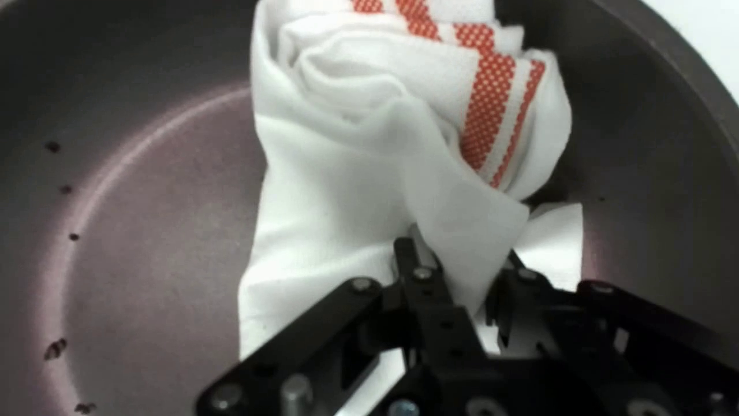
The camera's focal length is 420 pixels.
From the viewpoint of this photo, the towel at <340, 168> is 14.8 cm away.
The black pan at <168, 260> is at a depth of 18.5 cm.
The spot at <265, 65> lies at roughly 13.7 cm from the camera.
The actual distance between the black pan at <168, 260> and the towel at <340, 168> is close to 9.3 cm.
The z-distance from the camera to the spot at <464, 208> is 13.4 cm.
From the look of it, the spot at <168, 322> is 19.3 cm from the camera.
For the spot at <182, 181> versus the spot at <547, 64>, the deeper object is the spot at <182, 181>.
Relative to the camera, the spot at <16, 383> sits at a depth of 18.9 cm.
